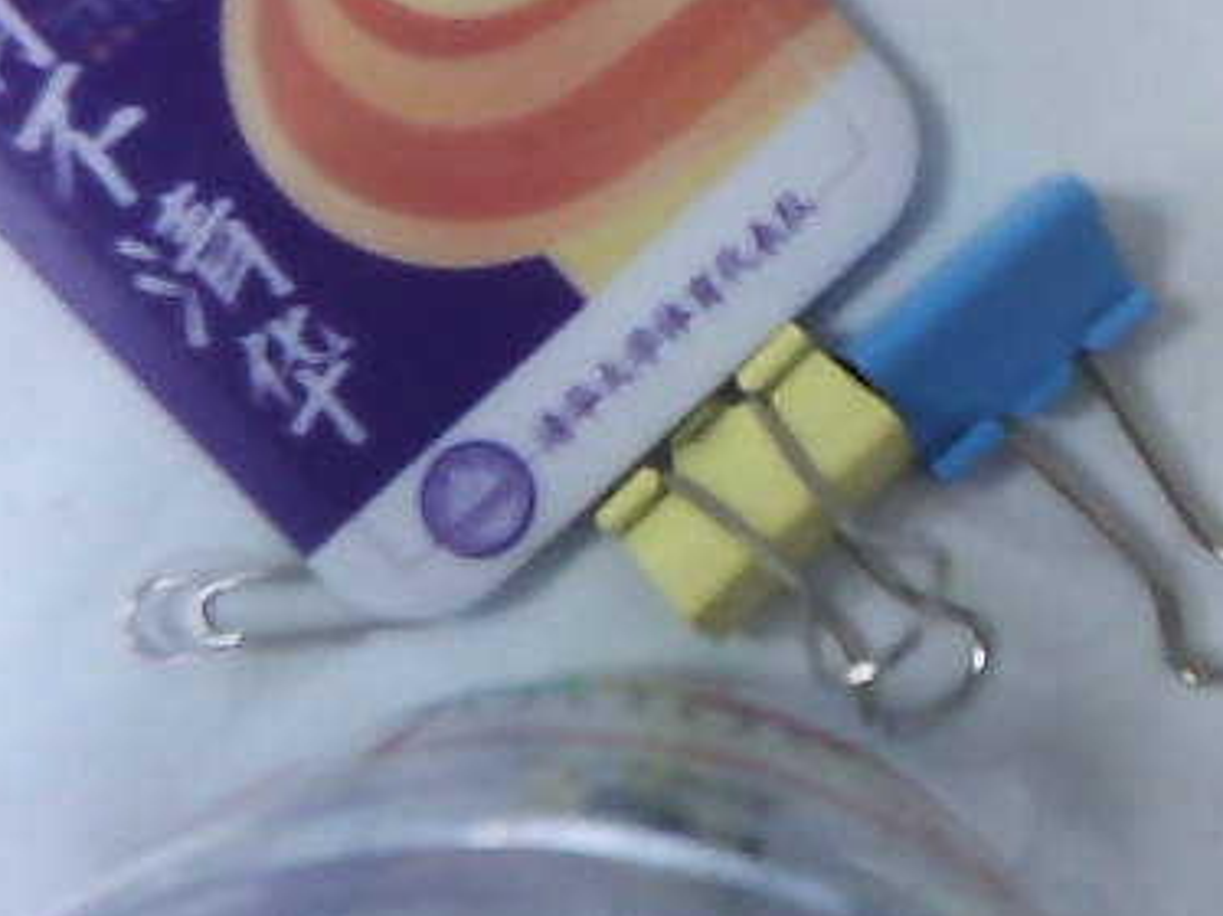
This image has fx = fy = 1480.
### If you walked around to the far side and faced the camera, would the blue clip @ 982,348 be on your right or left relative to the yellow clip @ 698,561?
left

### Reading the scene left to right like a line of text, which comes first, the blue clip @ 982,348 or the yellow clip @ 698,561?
the yellow clip

